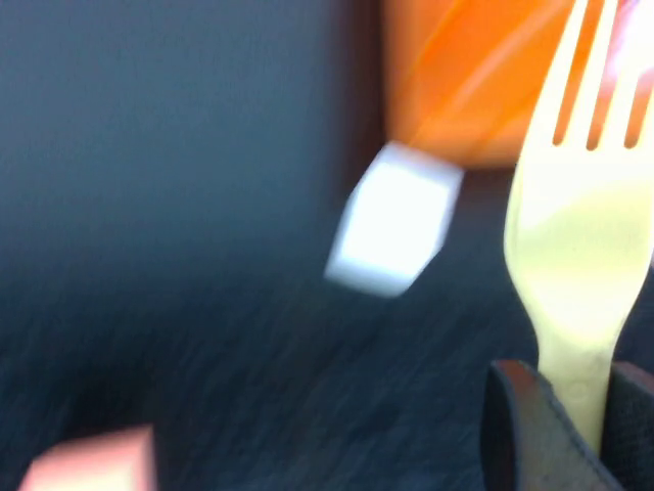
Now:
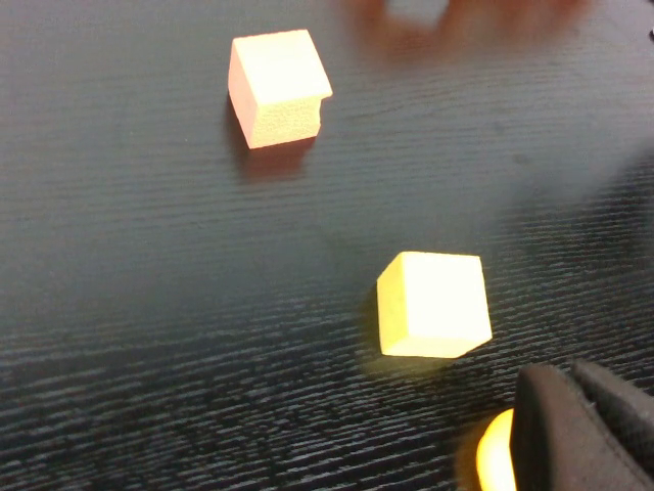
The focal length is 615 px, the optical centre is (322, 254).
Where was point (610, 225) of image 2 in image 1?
out of view
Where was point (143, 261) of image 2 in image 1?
out of view
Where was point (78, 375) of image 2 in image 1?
out of view
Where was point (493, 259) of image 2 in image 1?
out of view
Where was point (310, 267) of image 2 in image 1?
out of view
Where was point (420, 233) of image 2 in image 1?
out of view
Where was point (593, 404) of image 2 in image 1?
on the gripper
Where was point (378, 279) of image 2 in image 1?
out of view
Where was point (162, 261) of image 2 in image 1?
out of view
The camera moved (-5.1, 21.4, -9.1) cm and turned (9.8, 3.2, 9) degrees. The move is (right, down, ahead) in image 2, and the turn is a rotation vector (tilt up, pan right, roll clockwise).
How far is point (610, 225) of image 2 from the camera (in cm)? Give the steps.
Match in image 1: out of view, so can't triangulate
Depth ~ 34.1 cm
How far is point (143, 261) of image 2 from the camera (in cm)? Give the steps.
Match in image 1: out of view, so can't triangulate
Depth ~ 27.6 cm
